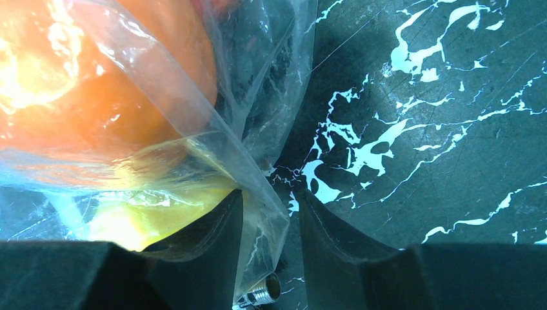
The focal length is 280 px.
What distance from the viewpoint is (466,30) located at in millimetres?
122

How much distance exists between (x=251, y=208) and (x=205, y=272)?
0.329ft

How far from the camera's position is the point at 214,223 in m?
0.094

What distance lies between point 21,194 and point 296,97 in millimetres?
239

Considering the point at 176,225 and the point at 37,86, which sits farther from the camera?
the point at 176,225

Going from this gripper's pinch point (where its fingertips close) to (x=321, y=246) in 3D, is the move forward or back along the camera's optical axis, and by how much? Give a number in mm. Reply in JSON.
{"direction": "back", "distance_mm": 70}

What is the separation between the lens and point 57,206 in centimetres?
22.3

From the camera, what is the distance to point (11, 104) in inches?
3.06

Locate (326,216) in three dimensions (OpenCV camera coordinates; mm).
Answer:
(19, 21, 102)

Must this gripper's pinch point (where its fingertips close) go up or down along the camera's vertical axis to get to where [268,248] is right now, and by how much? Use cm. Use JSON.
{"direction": "down", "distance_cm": 4.1}

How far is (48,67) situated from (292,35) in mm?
100

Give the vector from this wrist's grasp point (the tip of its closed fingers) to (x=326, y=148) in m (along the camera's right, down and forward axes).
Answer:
(0.031, -0.024, 0.007)

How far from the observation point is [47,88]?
7.8 centimetres

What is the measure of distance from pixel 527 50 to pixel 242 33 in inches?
5.00

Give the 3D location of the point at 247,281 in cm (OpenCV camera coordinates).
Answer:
(-1.7, 8.1, 18.2)

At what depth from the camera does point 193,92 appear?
97 mm

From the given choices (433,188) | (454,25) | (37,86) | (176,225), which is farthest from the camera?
(176,225)

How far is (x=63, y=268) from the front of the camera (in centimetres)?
3.2

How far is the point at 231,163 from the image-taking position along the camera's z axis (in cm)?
13.5

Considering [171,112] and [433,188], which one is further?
[433,188]

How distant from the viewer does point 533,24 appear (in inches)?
4.58

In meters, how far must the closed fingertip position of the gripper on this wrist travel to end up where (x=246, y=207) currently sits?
0.026

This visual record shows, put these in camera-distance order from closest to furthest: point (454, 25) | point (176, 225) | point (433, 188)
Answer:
point (454, 25) < point (433, 188) < point (176, 225)

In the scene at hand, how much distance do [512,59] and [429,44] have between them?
0.035 metres

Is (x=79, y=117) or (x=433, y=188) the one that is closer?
(x=79, y=117)

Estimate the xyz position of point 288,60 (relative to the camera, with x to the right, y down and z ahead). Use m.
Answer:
(0.007, -0.050, 0.142)

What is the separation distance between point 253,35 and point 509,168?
0.468 feet
